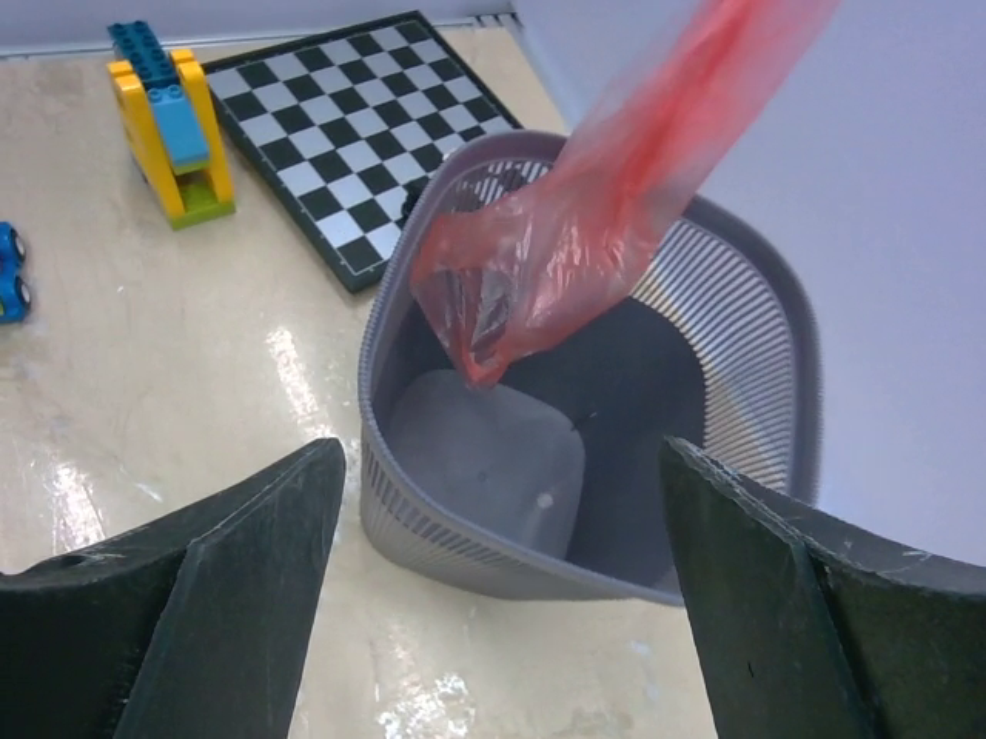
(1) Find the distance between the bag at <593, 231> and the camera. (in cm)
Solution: About 29.6 cm
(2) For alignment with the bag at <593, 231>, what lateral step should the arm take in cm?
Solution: Right: 4.4 cm
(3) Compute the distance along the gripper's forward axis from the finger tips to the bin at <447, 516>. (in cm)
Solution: About 3.7 cm
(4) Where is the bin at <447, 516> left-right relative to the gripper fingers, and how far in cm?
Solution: Left: 2.3 cm
